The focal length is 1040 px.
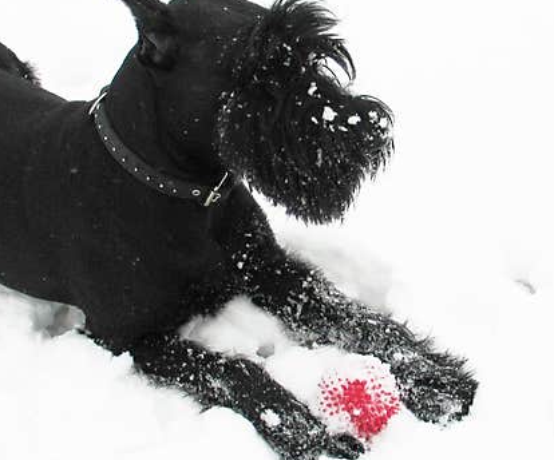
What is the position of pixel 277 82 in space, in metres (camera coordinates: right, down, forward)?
(0.00, -0.38, 2.67)

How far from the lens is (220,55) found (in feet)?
8.87

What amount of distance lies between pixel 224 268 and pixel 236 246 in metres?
0.08

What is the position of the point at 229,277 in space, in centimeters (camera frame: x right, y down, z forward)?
(-16, 16, 342)

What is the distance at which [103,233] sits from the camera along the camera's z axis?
10.1 ft

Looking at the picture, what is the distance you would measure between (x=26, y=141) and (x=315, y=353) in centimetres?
113

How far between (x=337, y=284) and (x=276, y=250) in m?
0.30

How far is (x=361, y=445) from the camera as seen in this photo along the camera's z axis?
3001 millimetres

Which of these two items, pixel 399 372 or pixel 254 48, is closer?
pixel 254 48

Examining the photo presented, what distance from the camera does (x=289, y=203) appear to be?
287 centimetres

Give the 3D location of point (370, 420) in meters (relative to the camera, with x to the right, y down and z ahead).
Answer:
(0.27, 0.55, 2.99)

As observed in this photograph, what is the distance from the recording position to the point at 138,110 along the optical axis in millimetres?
2899

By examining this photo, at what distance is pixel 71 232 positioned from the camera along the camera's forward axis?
3.15 meters

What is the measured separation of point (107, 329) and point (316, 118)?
1028mm

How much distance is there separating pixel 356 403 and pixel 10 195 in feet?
4.17

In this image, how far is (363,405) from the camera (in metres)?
2.99

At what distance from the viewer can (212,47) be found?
2.72 metres

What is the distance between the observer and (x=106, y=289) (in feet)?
10.4

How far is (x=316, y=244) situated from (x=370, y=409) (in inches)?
33.9
